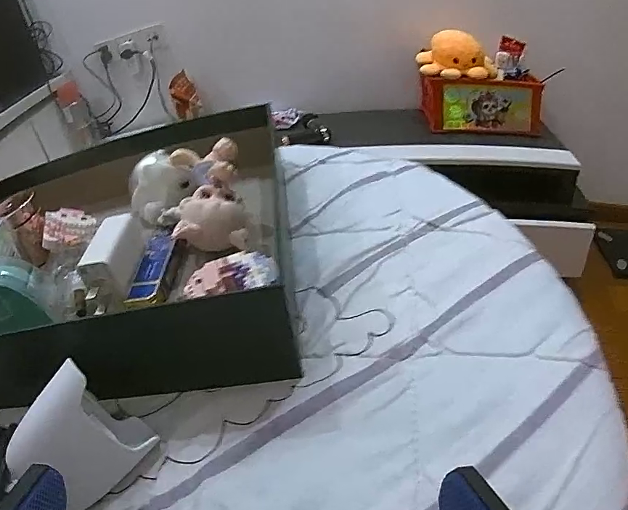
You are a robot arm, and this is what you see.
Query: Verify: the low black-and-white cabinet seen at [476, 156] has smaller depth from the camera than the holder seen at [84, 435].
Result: No.
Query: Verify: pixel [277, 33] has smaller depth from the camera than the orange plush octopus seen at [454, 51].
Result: No.
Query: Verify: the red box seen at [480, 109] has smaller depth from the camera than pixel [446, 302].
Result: No.
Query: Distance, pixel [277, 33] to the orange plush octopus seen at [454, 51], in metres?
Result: 0.51
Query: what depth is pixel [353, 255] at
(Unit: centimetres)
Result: 26
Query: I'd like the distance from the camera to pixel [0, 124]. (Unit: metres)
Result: 0.96
